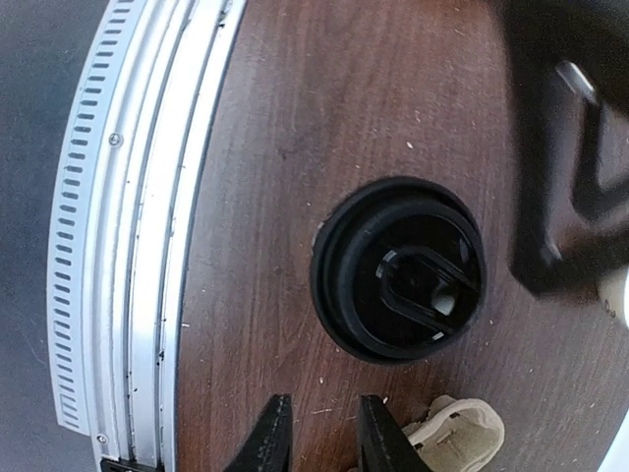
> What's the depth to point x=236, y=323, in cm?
Maybe 24.7 cm.
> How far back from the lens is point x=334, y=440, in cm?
26.7 cm.
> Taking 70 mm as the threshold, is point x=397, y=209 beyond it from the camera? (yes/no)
yes
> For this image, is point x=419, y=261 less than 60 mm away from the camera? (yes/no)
no
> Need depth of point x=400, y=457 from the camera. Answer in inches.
I'd estimate 2.3 in.
